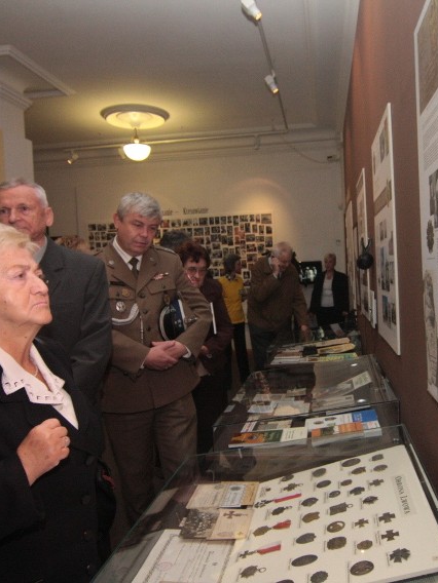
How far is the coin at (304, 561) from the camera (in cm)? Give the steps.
Opposite edges: (290, 564), (318, 557)
Real size ≈ 6.5 cm
Size in pixels = √((318 − 290)² + (564 − 557)²) = 29 px
Focal length ≈ 540 px
Distance = focal length × real size / size in pixels = 540 × 6.5 / 29 = 121.0 cm
